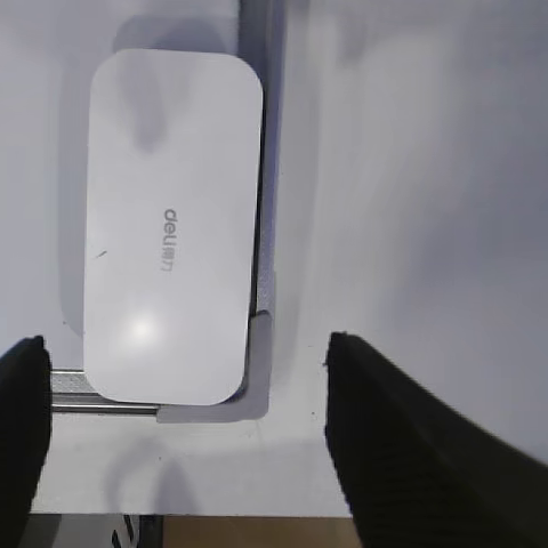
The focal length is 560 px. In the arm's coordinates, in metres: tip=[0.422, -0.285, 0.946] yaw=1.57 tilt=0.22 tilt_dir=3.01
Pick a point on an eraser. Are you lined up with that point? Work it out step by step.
Eraser: pixel (171, 224)
Spot straight below the gripper: (176, 276)
Offset right in the image ≈ -0.001 m
Offset up in the image ≈ 0.019 m
Image right, in the arm's axes = (cos(yaw), sin(yaw)) = (cos(1.57), sin(1.57)) = (0.001, 1.000)
Image up, in the arm's axes = (-sin(yaw), cos(yaw)) = (-1.000, 0.001)
Move = offset right · image right + offset up · image up = -0.001 · (0.001, 1.000) + 0.019 · (-1.000, 0.001) = (-0.019, -0.001) m
New position = tip + move = (0.422, -0.285) + (-0.019, -0.001) = (0.403, -0.286) m
Length of the move = √((-0.019)² + (-0.001)²) = 0.019 m
Lined up (within 0.02 m)? 0.019 < 0.02, so yes
